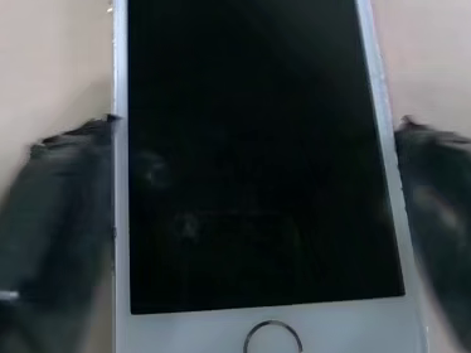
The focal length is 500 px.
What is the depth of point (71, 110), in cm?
11.0
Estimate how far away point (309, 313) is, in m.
0.089
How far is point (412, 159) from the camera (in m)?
0.092
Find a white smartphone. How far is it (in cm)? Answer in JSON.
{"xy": [266, 284], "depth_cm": 9.1}
